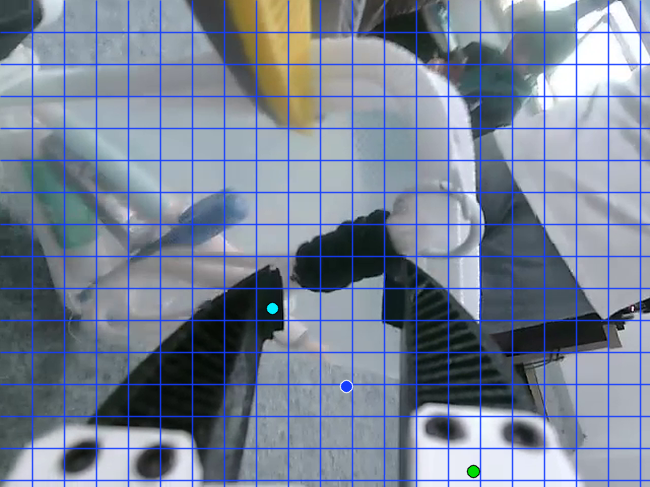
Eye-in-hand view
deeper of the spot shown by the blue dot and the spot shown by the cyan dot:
spot shown by the blue dot
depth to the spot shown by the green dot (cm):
7.0
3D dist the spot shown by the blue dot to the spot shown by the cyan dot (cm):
38.4
